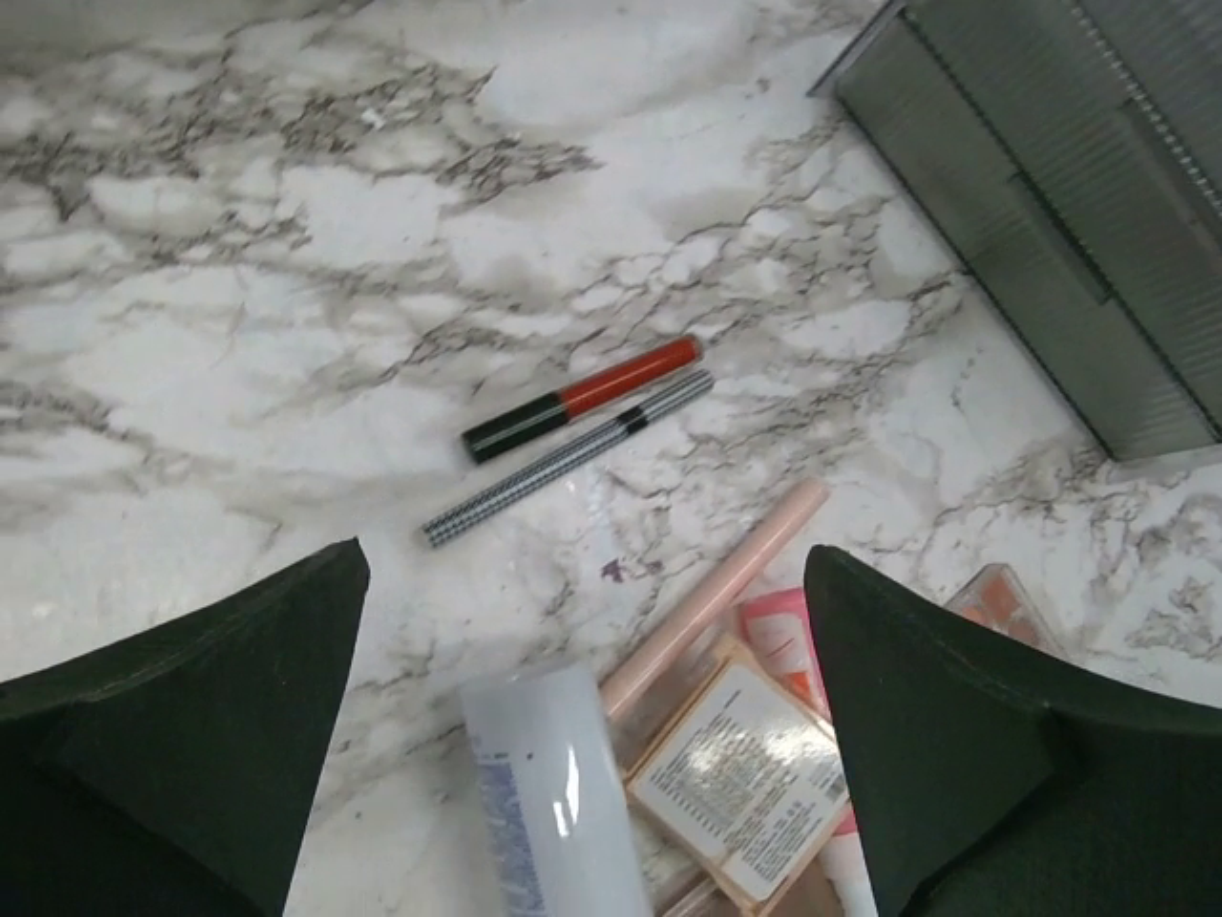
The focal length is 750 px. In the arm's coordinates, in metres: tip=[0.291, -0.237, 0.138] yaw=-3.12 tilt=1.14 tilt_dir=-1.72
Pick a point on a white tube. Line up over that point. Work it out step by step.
White tube: at (537, 725)
Where the gripper would land: (471, 600)
Gap right in the image ≈ 0.015 m
Gap up in the image ≈ -0.038 m
Image right, in the arm's axes = (cos(yaw), sin(yaw)) = (cos(-3.12), sin(-3.12)) = (-1.000, -0.022)
Image up, in the arm's axes = (-sin(yaw), cos(yaw)) = (0.022, -1.000)
Move = gap right × image right + gap up × image up = 0.015 × (-1.000, -0.022) + (-0.038) × (0.022, -1.000) = (-0.016, 0.038) m
Target = tip + move = (0.291, -0.237) + (-0.016, 0.038) = (0.275, -0.199) m
Length of the move = √((-0.016)² + 0.038²) = 0.041 m
Lined up before the move (within 0.02 m)? 0.041 ≥ 0.02, so no
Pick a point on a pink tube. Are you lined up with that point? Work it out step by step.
Pink tube: at (791, 514)
Where the gripper would land: (471, 600)
Gap right in the image ≈ 0.127 m
Gap up in the image ≈ 0.036 m
Image right, in the arm's axes = (cos(yaw), sin(yaw)) = (cos(-3.12), sin(-3.12)) = (-1.000, -0.022)
Image up, in the arm's axes = (-sin(yaw), cos(yaw)) = (0.022, -1.000)
Move = gap right × image right + gap up × image up = 0.127 × (-1.000, -0.022) + 0.036 × (0.022, -1.000) = (-0.126, -0.039) m
Target = tip + move = (0.291, -0.237) + (-0.126, -0.039) = (0.165, -0.276) m
Length of the move = √((-0.126)² + (-0.039)²) = 0.132 m
Lined up (within 0.02 m)? 0.132 ≥ 0.02, so no
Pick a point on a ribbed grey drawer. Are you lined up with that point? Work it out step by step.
Ribbed grey drawer: at (905, 104)
Where the gripper would land: (471, 600)
Gap right in the image ≈ 0.179 m
Gap up in the image ≈ 0.224 m
Image right, in the arm's axes = (cos(yaw), sin(yaw)) = (cos(-3.12), sin(-3.12)) = (-1.000, -0.022)
Image up, in the arm's axes = (-sin(yaw), cos(yaw)) = (0.022, -1.000)
Move = gap right × image right + gap up × image up = 0.179 × (-1.000, -0.022) + 0.224 × (0.022, -1.000) = (-0.174, -0.228) m
Target = tip + move = (0.291, -0.237) + (-0.174, -0.228) = (0.117, -0.465) m
Length of the move = √((-0.174)² + (-0.228)²) = 0.287 m
Lined up (within 0.02 m)? 0.287 ≥ 0.02, so no
